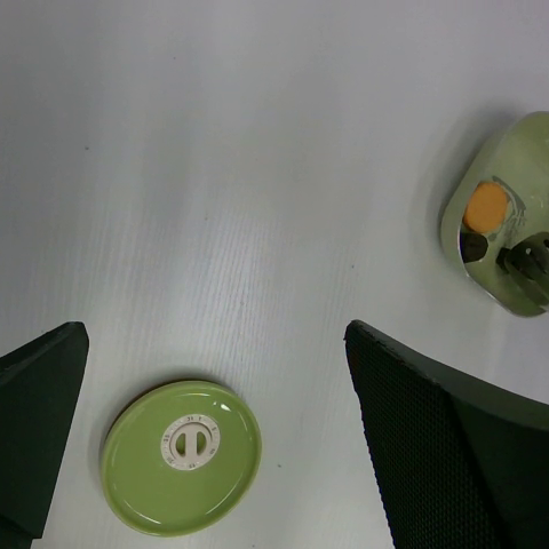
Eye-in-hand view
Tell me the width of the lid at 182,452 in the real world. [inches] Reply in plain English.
I'd put it at 4.5 in.

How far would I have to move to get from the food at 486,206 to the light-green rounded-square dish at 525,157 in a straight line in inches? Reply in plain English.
My estimate is 2.1 in.

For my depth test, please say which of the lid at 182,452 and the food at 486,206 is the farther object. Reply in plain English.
The food, it's more distant.

